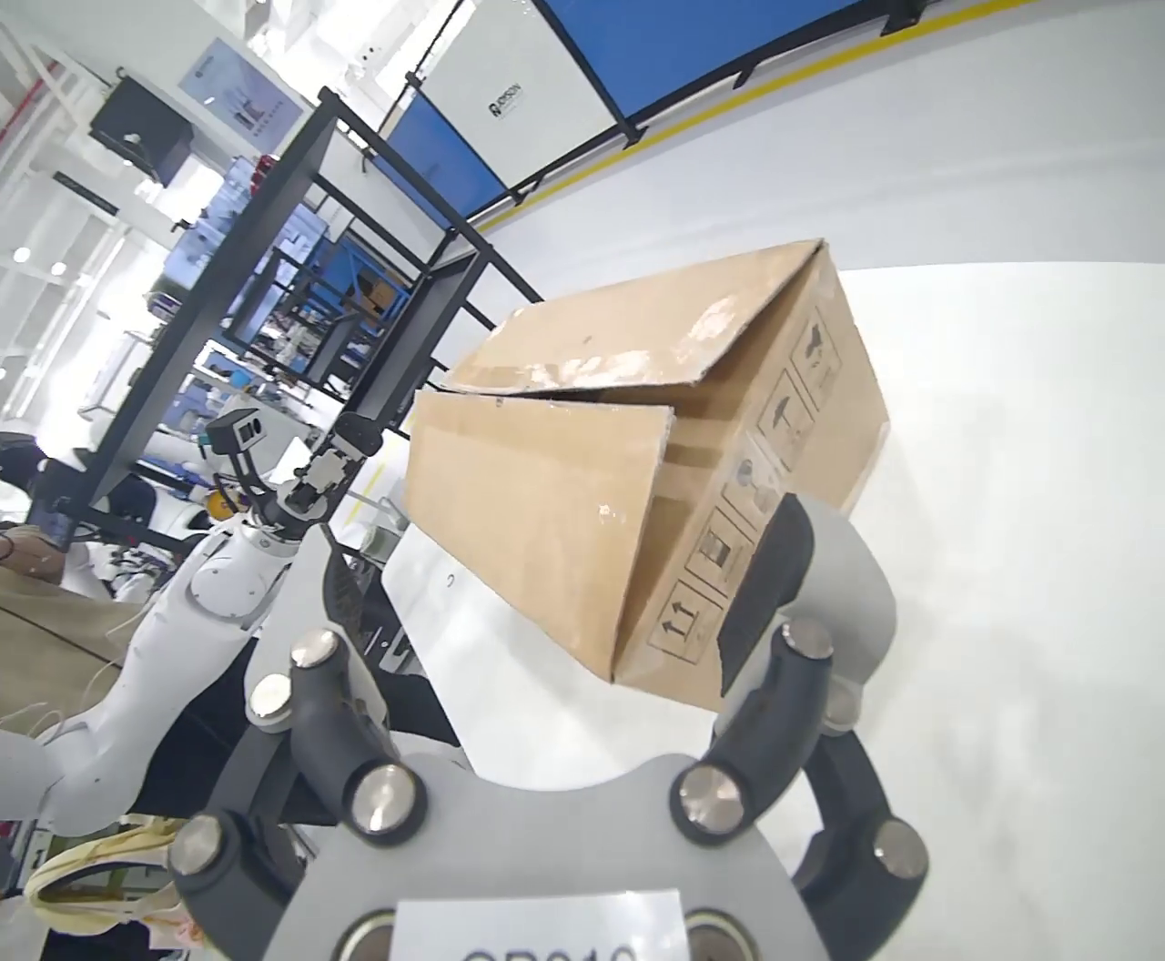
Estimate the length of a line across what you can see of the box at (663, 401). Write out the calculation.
True size ~ 24.0 cm
Endpoints: (525, 614), (763, 250)
Size in pixels = sqrt((763 - 525)**2 + (614 - 250)**2) = 435 px
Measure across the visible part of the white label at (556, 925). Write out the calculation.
True size ~ 3.2 cm
Endpoints: (395, 925), (684, 925)
Size in pixels = 684 - 395 = 289 px
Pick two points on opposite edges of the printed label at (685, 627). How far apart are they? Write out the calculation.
True size ~ 3.2 cm
Endpoints: (671, 654), (702, 595)
Size in pixels = sqrt((702 - 671)**2 + (654 - 595)**2) = 67 px
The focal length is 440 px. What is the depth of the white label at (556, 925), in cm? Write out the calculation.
Distance from the camera = focal length * true size / size in pixels = 440 * 3.2 / 289 = 4.9 cm
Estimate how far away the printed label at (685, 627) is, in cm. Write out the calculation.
Distance from the camera = focal length * true size / size in pixels = 440 * 3.2 / 67 = 21.0 cm
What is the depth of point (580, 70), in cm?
236.7
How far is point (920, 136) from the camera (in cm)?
122.4
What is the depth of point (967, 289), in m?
0.310
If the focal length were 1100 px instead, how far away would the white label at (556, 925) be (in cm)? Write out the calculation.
Distance from the camera = focal length * true size / size in pixels = 1100 * 3.2 / 289 = 12.2 cm
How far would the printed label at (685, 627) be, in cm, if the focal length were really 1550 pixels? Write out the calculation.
Distance from the camera = focal length * true size / size in pixels = 1550 * 3.2 / 67 = 74.0 cm
